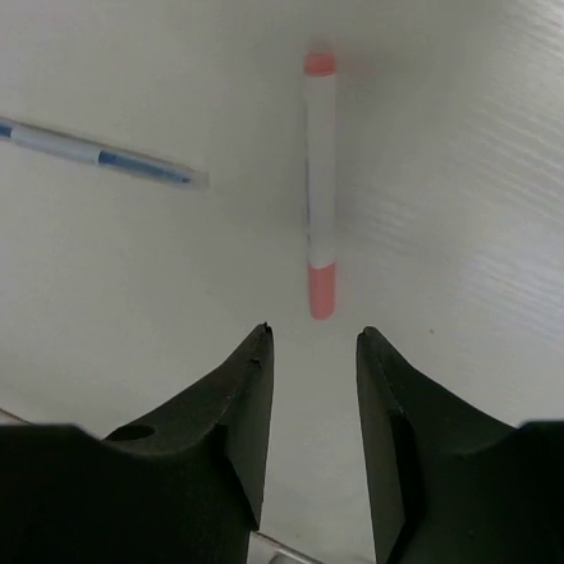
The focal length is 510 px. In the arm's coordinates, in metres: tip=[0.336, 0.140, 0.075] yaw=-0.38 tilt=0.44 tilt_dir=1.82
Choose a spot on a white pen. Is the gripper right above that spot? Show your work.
White pen: at (60, 145)
Where the gripper would land: (369, 215)
Gap right in the image ≈ -0.157 m
Gap up in the image ≈ 0.023 m
Image right, in the arm's axes = (cos(yaw), sin(yaw)) = (cos(-0.38), sin(-0.38)) = (0.929, -0.371)
Image up, in the arm's axes = (-sin(yaw), cos(yaw)) = (0.371, 0.929)
Move = gap right × image right + gap up × image up = -0.157 × (0.929, -0.371) + 0.023 × (0.371, 0.929) = (-0.137, 0.080) m
Goal = tip + move = (0.336, 0.140) + (-0.137, 0.080) = (0.199, 0.220) m
Distance to move = √((-0.137)² + 0.080²) = 0.159 m
Lined up (within 0.02 m)? 0.159 ≥ 0.02, so no
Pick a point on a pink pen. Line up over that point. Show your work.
Pink pen: at (321, 68)
Where the gripper would land: (369, 215)
Gap right in the image ≈ -0.022 m
Gap up in the image ≈ 0.062 m
Image right, in the arm's axes = (cos(yaw), sin(yaw)) = (cos(-0.38), sin(-0.38)) = (0.929, -0.371)
Image up, in the arm's axes = (-sin(yaw), cos(yaw)) = (0.371, 0.929)
Move = gap right × image right + gap up × image up = -0.022 × (0.929, -0.371) + 0.062 × (0.371, 0.929) = (0.003, 0.066) m
Goal = tip + move = (0.336, 0.140) + (0.003, 0.066) = (0.339, 0.206) m
Distance to move = √(0.003² + 0.066²) = 0.066 m
Lined up already (within 0.02 m)? 0.066 ≥ 0.02, so no
